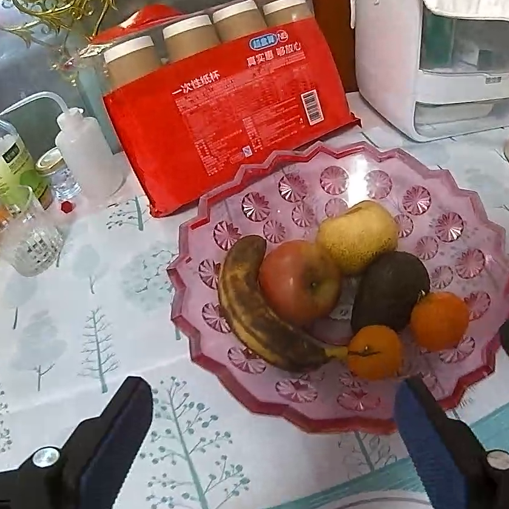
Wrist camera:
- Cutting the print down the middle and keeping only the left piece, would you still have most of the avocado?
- no
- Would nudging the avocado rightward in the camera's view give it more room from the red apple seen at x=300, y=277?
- yes
